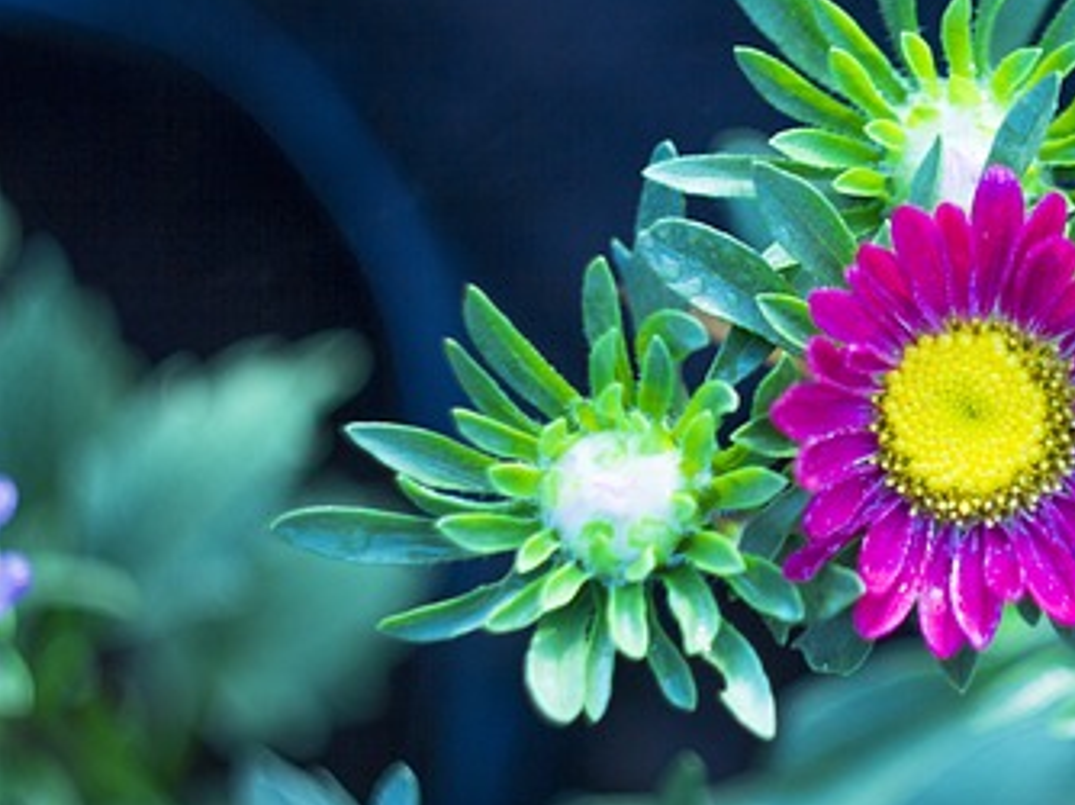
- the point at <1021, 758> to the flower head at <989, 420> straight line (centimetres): 20.6
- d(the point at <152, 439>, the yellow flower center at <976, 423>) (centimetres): 23.7
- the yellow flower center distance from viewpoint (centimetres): 41.0
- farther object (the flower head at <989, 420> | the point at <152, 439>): point at <152, 439>
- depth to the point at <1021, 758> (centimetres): 60.7
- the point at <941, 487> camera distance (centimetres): 40.5
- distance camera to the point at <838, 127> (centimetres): 41.6
